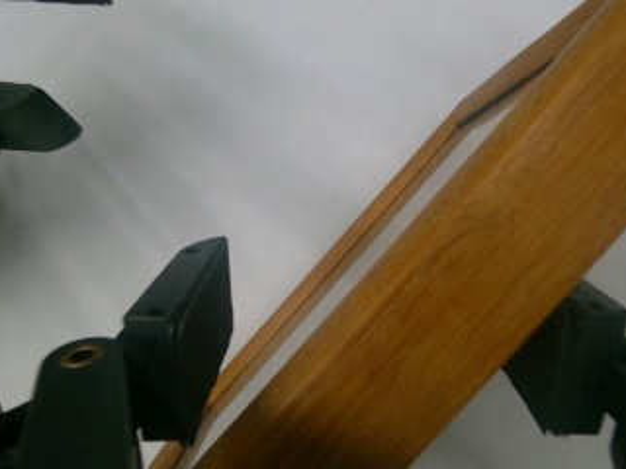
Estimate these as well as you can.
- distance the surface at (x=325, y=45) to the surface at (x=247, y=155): 6.8 centimetres
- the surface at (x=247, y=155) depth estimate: 21.3 centimetres
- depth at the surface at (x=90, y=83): 26.4 centimetres
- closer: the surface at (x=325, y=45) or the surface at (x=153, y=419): the surface at (x=153, y=419)
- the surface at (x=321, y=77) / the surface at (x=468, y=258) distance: 17.0 centimetres
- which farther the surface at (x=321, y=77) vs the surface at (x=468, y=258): the surface at (x=321, y=77)
